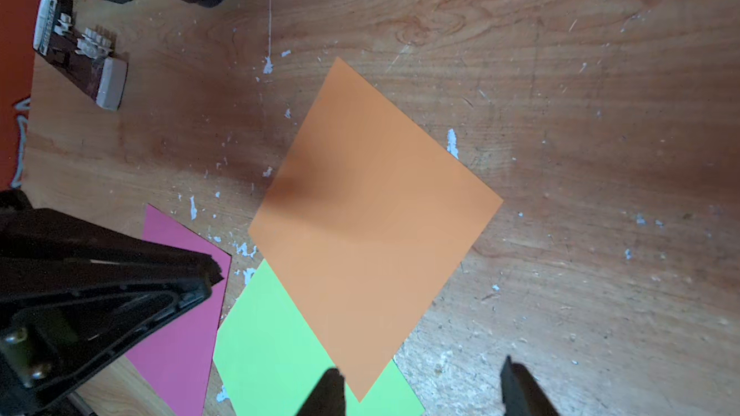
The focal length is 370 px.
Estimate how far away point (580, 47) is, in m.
0.175
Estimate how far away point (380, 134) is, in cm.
23.1
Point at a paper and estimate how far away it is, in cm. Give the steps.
Location: (374, 215)
Edge pixels: (296, 304), (421, 129)
Size in pixels = √((421 − 296)² + (304 − 129)²) = 215 px
Actual size ≈ 14.3 cm
Distance = focal length × actual size ÷ size in pixels = 370 × 14.3 ÷ 215 = 24.6 cm
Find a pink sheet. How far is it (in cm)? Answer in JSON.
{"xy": [170, 358], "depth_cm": 33.5}
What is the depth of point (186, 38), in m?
0.355
